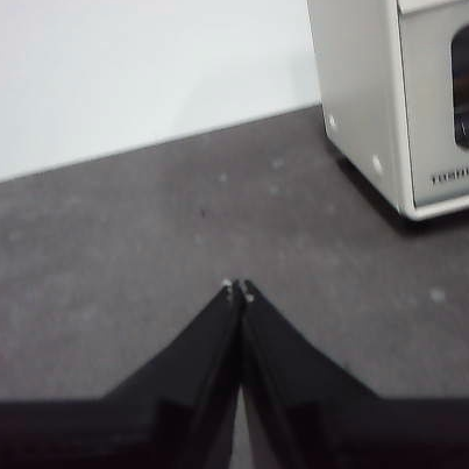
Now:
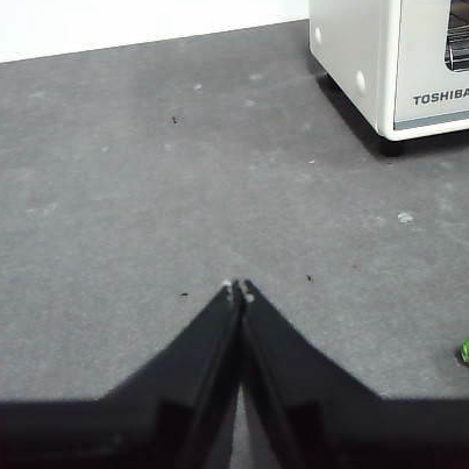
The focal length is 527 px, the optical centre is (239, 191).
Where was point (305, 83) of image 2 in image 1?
[325, 166]
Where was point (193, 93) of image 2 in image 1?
[219, 185]
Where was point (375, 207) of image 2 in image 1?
[406, 287]
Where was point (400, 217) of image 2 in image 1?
[432, 295]
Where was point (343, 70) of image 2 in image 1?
[360, 154]
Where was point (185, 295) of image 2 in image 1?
hidden
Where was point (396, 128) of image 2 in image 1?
[417, 207]
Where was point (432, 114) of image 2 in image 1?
[451, 190]
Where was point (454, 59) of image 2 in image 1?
[466, 135]
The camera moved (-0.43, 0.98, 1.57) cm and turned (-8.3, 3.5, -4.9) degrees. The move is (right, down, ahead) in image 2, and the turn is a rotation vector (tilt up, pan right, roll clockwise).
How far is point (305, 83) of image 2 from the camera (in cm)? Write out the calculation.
Match in image 1: (325, 166)
Lens distortion: small
Without the rotation = (325, 166) rotated by (8.3, -3.5, 4.9) degrees = (298, 95)
Disparity in y = 95 - 83 = 12 px
Pixels from centre = 95 - 191 = -96 px
Depth = (focal length * move down - pixels from centre * move ahead) / disparity = (527 * 0.98 - (-96) * 1.57) / 12 = (516.46 - (-150.72)) / 12 = 667.18 / 12 = 55.6 cm
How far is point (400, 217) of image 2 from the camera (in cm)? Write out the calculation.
Match in image 1: (432, 295)
Lens distortion: small
Without the rotation = (432, 295) rotated by (8.3, -3.5, 4.9) degrees = (387, 230)
Disparity in x = 387 - 400 = -13 px
Pixels from centre = 387 - 239 = 148 px
Depth = (focal length * move right - pixels from centre * move ahead) / disparity = (527 * (-0.43) - 148 * 1.57) / (-13) = (-226.61 - 232.36) / (-13) = -458.97 / (-13) = 35.3 cm
